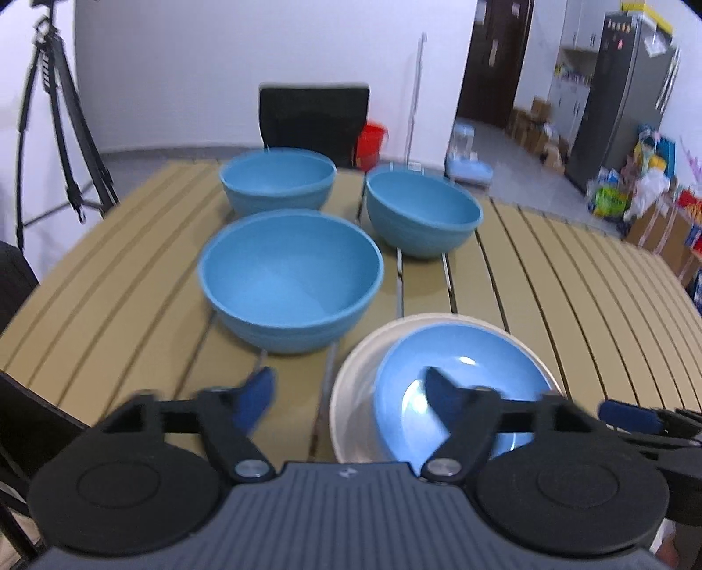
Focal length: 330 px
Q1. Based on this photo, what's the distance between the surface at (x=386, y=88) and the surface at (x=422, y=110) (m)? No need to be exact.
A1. 0.2

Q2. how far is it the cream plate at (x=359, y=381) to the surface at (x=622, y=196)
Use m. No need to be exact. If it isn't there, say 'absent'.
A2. 2.6

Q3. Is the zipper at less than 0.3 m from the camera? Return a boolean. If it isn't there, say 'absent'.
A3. absent

